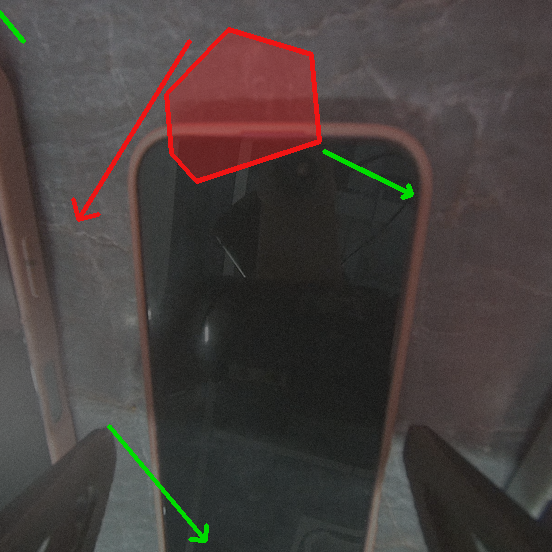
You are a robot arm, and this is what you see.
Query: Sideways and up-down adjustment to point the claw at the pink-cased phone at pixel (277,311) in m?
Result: Right: 0.006 m, up: 0.038 m.
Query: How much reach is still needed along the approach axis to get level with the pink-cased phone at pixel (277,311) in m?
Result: 0.013 m.
